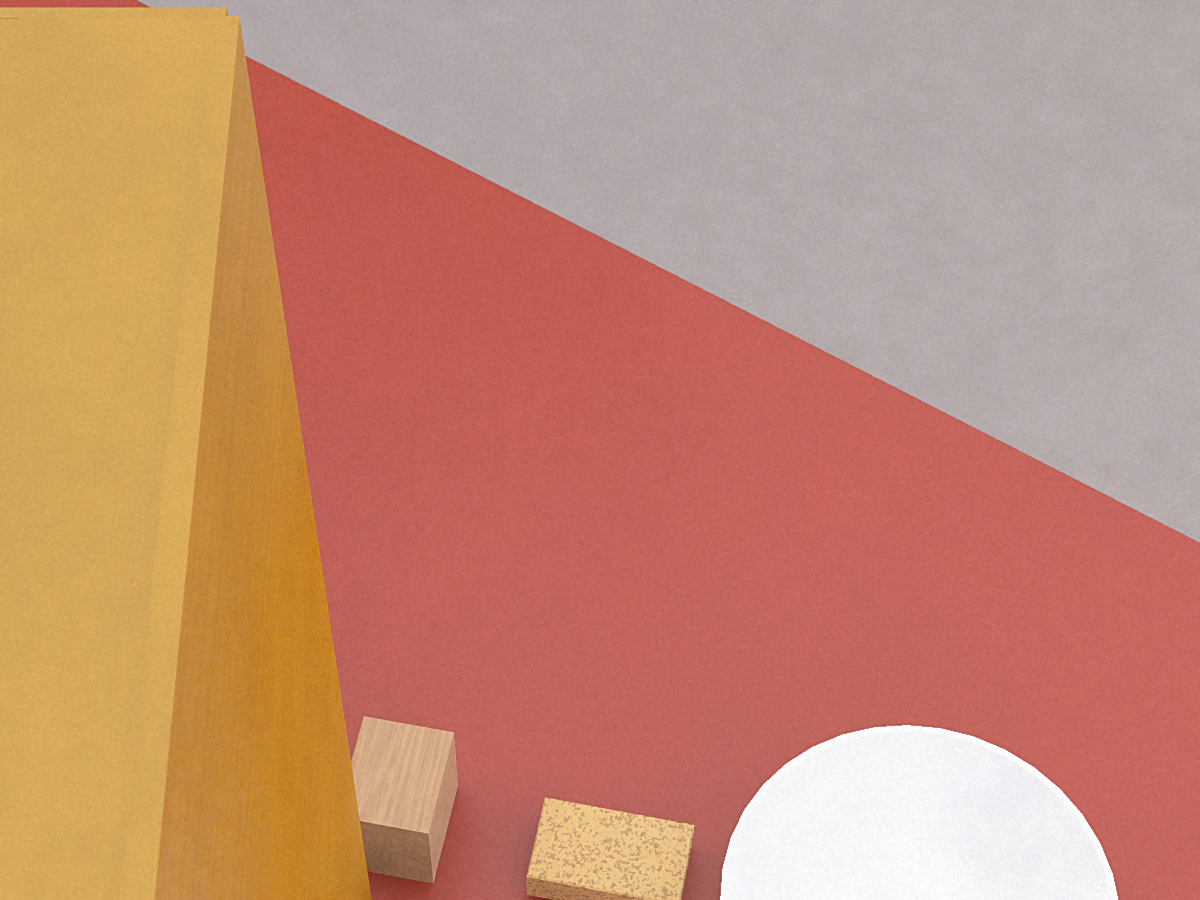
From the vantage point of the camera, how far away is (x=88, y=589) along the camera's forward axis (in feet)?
1.712

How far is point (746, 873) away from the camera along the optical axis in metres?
1.054

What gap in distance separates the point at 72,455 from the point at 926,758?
2.028ft

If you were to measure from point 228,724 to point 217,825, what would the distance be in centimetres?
3.0

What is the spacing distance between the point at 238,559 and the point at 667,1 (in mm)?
1798

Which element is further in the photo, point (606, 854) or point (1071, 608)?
point (1071, 608)

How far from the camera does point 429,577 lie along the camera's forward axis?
1180mm

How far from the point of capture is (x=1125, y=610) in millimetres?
1176

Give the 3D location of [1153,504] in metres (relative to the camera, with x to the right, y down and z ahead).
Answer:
(0.462, 0.046, 2.021)

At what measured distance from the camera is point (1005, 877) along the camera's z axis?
108.1cm

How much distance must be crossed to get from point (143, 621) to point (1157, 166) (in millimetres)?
1846

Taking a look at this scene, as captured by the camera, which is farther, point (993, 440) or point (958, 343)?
point (958, 343)

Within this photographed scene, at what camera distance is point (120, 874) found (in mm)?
484

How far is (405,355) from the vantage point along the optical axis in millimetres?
1257

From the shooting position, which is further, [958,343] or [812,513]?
[958,343]

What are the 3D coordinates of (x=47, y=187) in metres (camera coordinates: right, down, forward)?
(-0.134, -0.064, 0.586)

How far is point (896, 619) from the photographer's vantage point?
1171 mm
